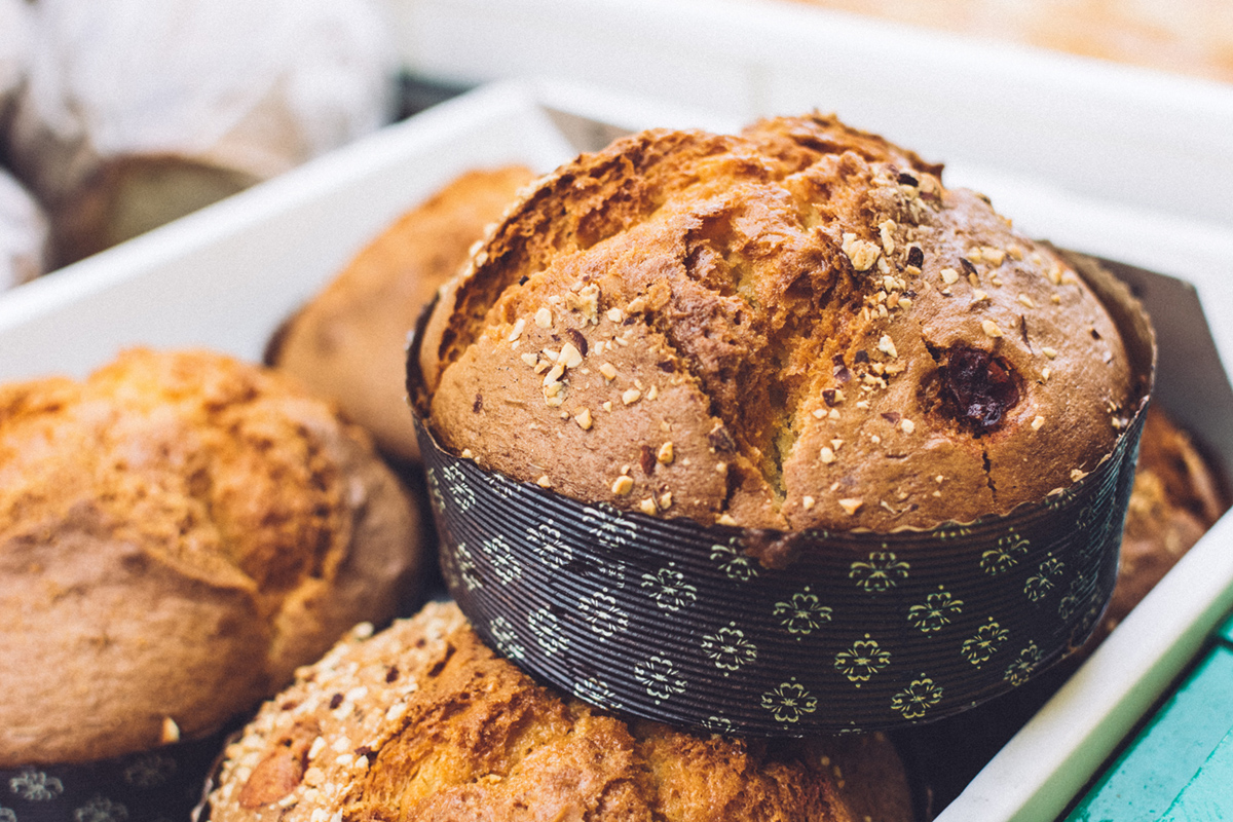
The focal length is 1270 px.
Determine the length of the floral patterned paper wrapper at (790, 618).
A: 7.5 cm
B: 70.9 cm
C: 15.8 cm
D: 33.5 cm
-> C: 15.8 cm
